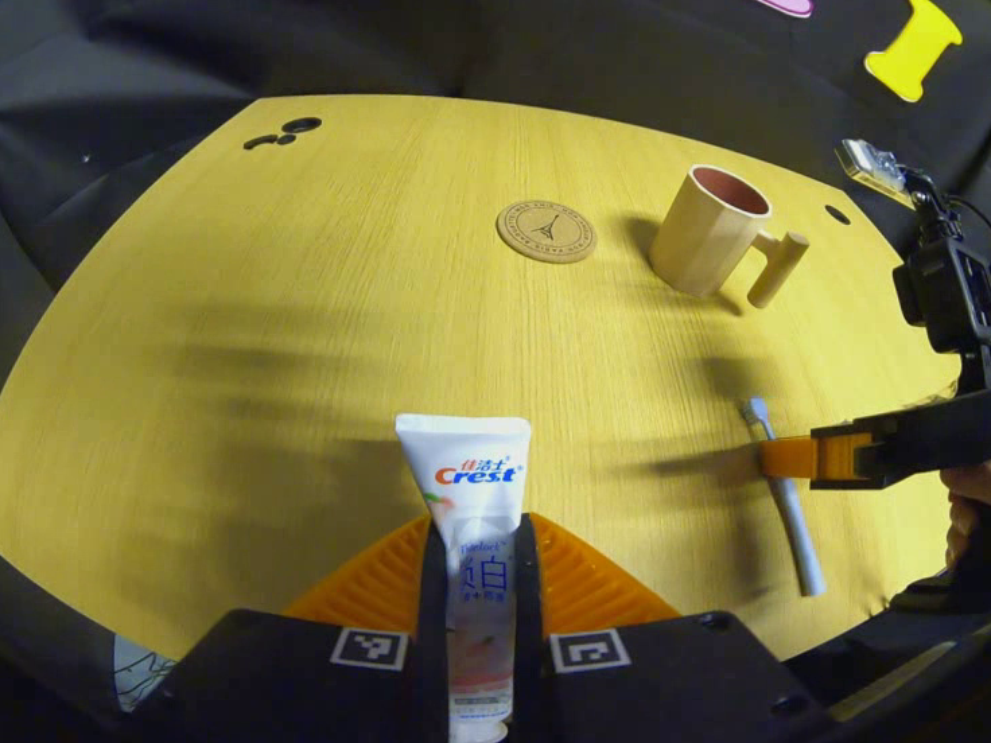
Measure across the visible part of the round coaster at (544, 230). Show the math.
Physical span ~ 9.2 cm
Edge pixels: (498, 215), (594, 247)
Span in the image = sqrt((594 - 498)**2 + (247 - 215)**2) = 101 px
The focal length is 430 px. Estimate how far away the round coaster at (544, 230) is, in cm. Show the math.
Distance = focal length * physical span / span in the image = 430 * 9.2 / 101 = 39.2 cm
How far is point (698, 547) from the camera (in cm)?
20.6
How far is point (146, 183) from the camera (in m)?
0.493
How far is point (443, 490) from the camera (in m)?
0.116
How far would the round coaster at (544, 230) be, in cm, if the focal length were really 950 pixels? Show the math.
Distance = focal length * physical span / span in the image = 950 * 9.2 / 101 = 86.5 cm
